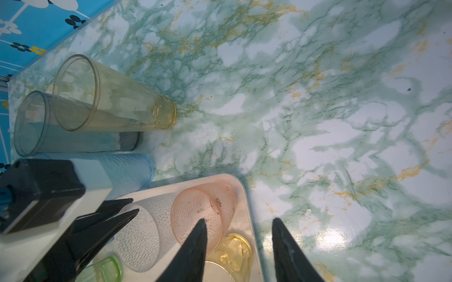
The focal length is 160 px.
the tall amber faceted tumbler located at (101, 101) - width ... 0.075m.
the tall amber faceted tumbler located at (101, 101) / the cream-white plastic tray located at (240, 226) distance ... 0.243m.
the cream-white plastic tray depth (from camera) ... 0.250m.
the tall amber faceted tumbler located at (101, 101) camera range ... 0.175m.
